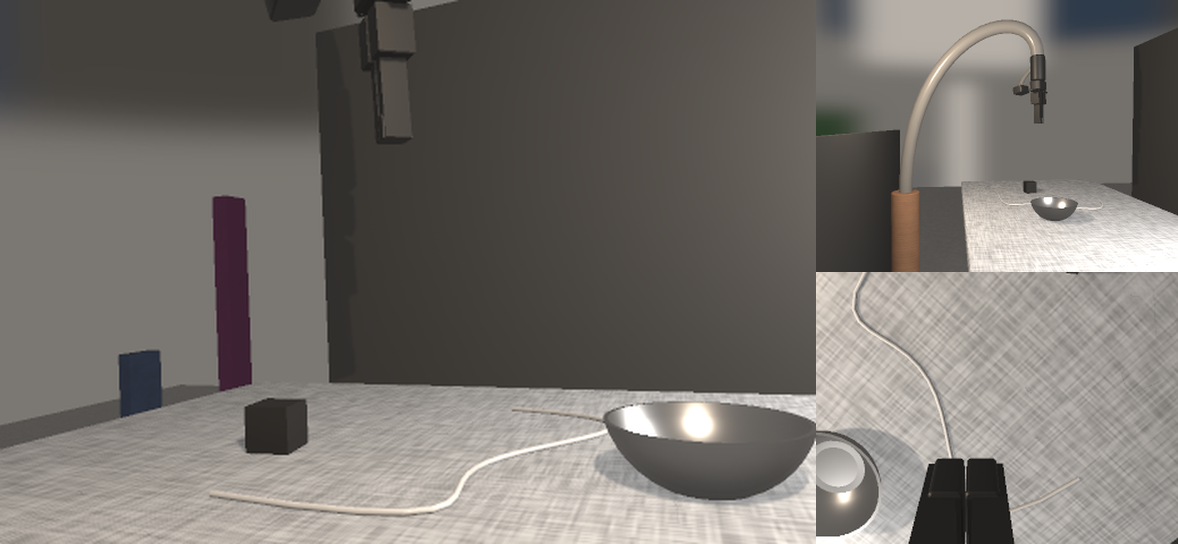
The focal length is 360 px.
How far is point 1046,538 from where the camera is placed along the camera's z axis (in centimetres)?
43.3

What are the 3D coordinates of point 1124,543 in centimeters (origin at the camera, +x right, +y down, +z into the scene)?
(14.1, 14.7, 43.9)

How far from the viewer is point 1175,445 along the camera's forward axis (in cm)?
39.3

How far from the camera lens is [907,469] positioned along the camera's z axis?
39.2 cm

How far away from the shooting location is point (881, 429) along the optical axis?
0.372 metres

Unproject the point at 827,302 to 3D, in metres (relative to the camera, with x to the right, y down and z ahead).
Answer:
(-0.162, -0.101, 0.318)

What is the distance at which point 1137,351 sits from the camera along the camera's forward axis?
35.1 centimetres

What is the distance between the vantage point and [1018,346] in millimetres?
344

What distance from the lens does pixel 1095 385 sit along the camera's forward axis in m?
0.363

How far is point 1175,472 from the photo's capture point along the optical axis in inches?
15.95

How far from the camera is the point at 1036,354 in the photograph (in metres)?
0.347

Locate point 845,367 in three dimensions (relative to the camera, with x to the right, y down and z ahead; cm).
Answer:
(-15.2, -4.1, 34.4)
